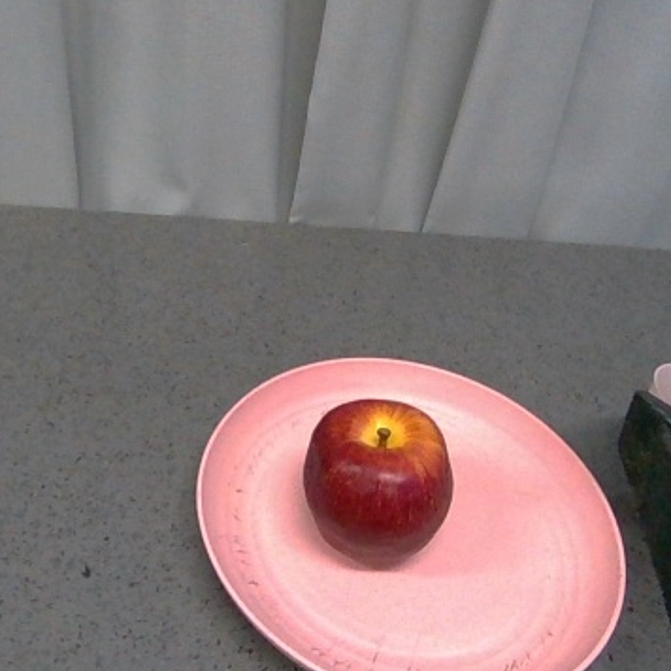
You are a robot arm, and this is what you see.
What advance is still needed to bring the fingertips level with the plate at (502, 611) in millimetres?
approx. 164 millimetres
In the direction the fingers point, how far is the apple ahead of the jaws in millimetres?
approx. 189 millimetres
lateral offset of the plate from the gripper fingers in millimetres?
127 millimetres right
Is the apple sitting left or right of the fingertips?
right
